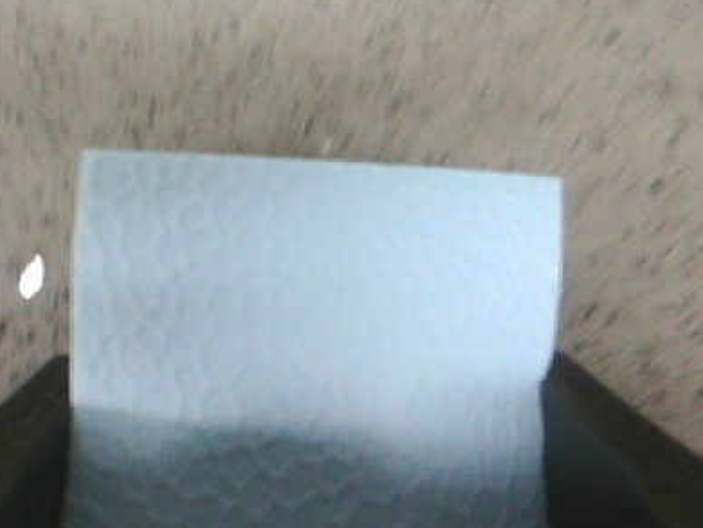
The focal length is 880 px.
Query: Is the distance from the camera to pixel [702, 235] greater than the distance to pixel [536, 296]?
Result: Yes
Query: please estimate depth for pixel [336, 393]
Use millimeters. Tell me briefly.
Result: Measured from the camera, pixel [336, 393] is 102 mm away.
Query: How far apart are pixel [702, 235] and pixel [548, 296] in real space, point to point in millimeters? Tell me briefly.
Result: Measured in 3D, the distance from pixel [702, 235] to pixel [548, 296] is 111 mm.
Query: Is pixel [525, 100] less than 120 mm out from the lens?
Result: No
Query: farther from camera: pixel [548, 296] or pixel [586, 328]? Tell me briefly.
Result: Given pixel [548, 296] and pixel [586, 328], the farther one from the lens is pixel [586, 328].
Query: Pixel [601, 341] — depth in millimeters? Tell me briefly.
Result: Pixel [601, 341] lies at roughly 197 mm from the camera.
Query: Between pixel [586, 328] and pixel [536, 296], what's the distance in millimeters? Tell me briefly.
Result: The distance of pixel [586, 328] from pixel [536, 296] is about 95 mm.
